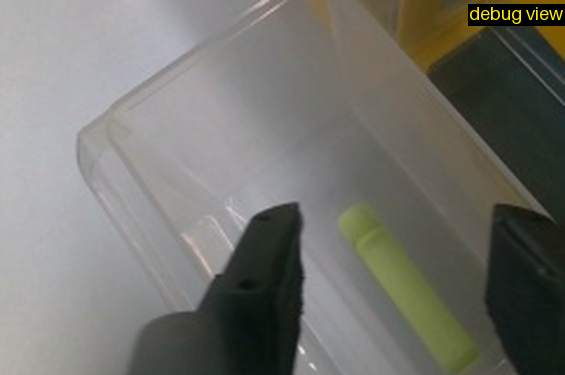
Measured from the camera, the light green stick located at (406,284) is 6.8in away.
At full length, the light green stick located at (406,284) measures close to 2.6in.
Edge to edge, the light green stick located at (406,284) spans 0.5in.
